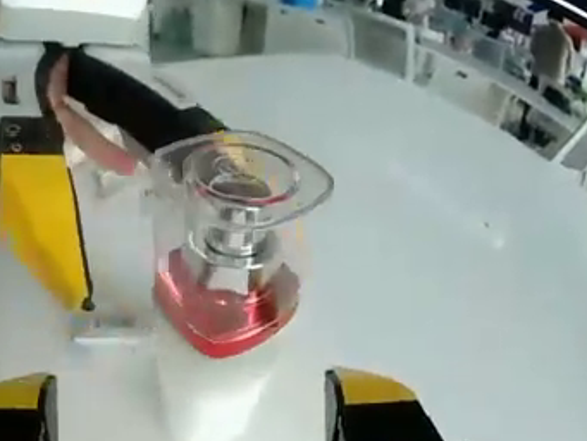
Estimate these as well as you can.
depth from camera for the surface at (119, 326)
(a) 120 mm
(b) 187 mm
b
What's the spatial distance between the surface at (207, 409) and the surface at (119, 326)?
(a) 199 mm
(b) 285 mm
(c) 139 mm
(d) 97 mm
d
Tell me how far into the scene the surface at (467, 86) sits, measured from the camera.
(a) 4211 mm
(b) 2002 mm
b
